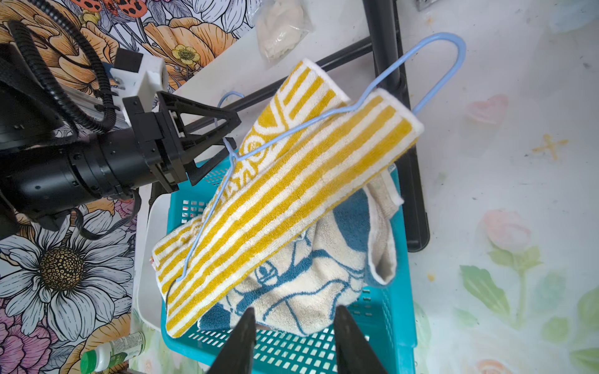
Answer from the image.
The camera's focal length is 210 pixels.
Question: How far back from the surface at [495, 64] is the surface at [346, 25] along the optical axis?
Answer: Approximately 11.2 cm.

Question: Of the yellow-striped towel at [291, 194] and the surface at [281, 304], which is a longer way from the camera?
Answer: The surface at [281, 304].

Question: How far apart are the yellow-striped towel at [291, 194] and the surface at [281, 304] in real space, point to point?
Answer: Approximately 13.3 cm.

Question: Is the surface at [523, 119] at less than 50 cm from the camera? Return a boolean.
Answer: True

